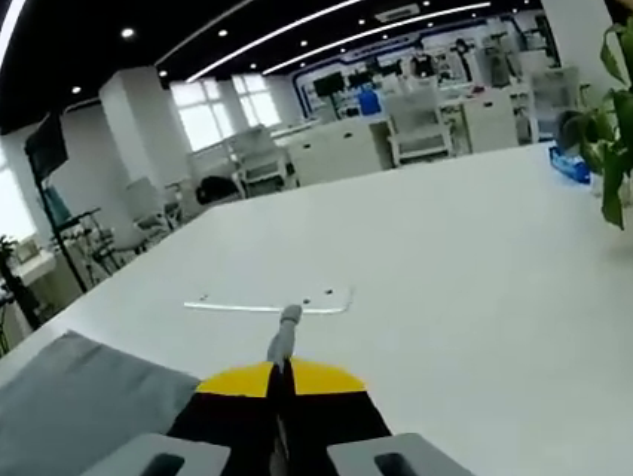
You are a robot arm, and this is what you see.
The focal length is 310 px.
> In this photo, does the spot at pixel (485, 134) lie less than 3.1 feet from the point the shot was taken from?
No.
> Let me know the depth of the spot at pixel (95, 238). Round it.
7 feet.
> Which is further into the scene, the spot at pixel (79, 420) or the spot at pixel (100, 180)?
The spot at pixel (100, 180).
